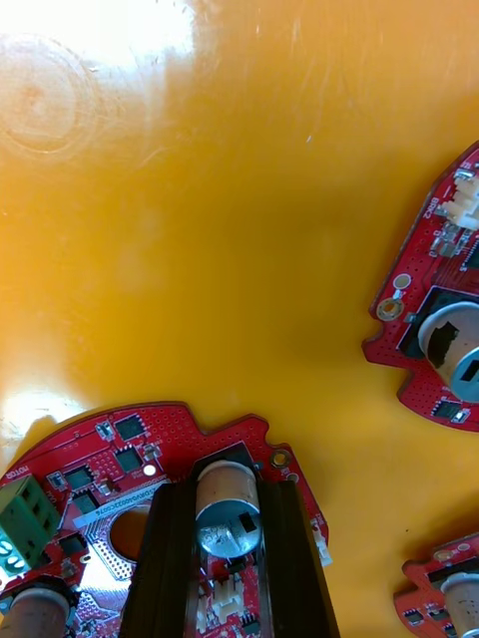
In camera coordinates, the silver cylinder at (228, 509) has a depth of 8.9cm.
The point at (422, 374) and the silver cylinder at (228, 509) are 5.7cm apart.
The point at (35, 366) is at a depth of 9.1cm.
From the viewpoint of this photo, the point at (309, 176) is 7.9cm away.
